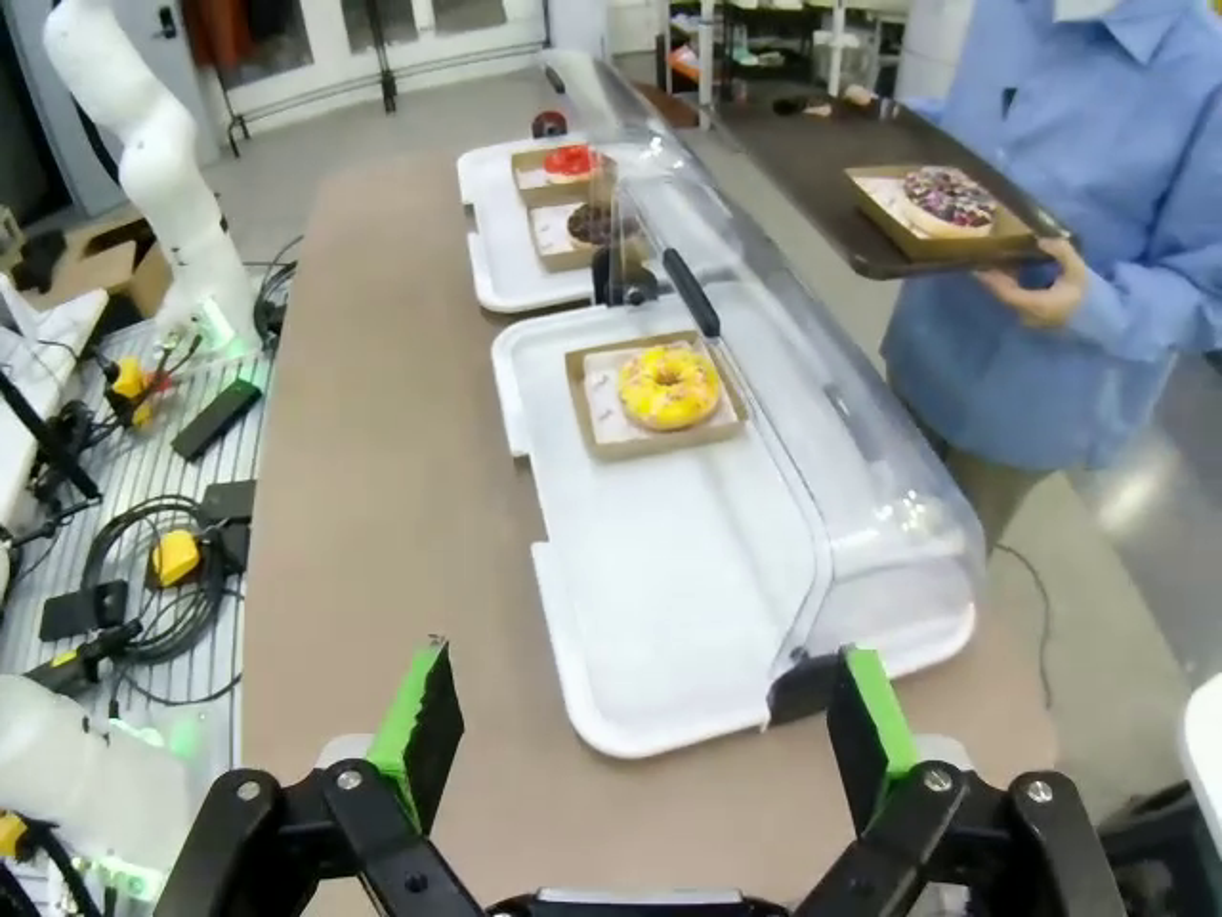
If the goal is to get the brown cardboard box at (111, 256) nearer the photo's vertical midline, should I tap its right or left side?

left

Pulling the brown cardboard box at (111, 256) toward the side edge of the photo it's closest to: left or right?

left

